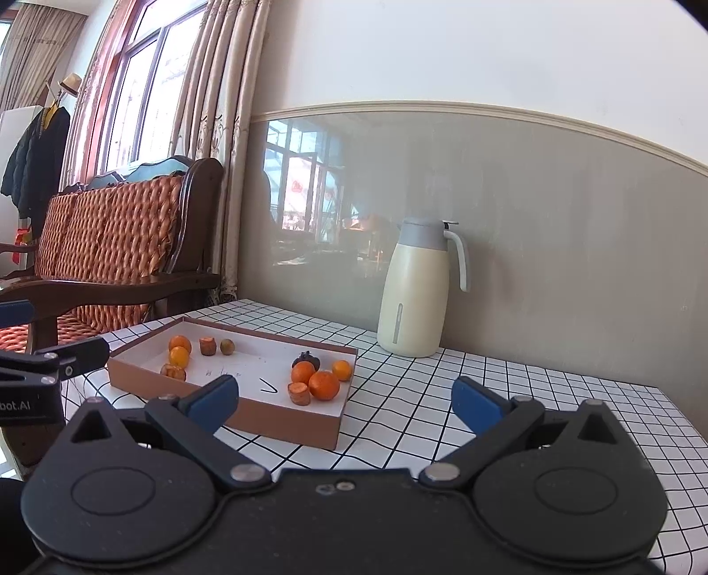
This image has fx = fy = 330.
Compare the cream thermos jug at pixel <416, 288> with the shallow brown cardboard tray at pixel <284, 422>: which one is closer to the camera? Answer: The shallow brown cardboard tray
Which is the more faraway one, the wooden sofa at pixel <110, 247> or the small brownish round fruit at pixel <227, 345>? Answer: The wooden sofa
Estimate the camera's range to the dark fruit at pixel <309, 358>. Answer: 50.6 centimeters
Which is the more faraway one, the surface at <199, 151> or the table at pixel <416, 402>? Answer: The surface at <199, 151>
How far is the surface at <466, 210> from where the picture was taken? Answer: 68.0 centimeters
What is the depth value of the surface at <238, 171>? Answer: 87.5 centimeters
